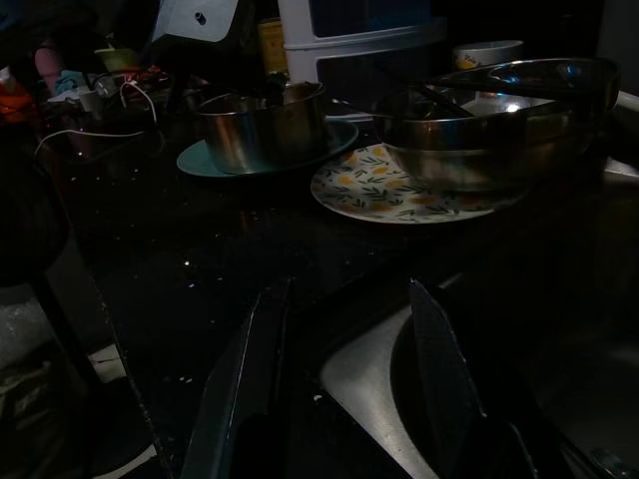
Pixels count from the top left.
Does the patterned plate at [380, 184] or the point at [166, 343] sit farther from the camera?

The patterned plate at [380, 184].

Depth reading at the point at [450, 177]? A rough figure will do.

11 inches.

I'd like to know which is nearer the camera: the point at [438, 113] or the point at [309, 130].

The point at [438, 113].

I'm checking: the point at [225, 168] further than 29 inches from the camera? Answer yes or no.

No.

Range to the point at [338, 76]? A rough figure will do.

21 inches.

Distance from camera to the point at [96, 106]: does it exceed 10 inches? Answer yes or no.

Yes.

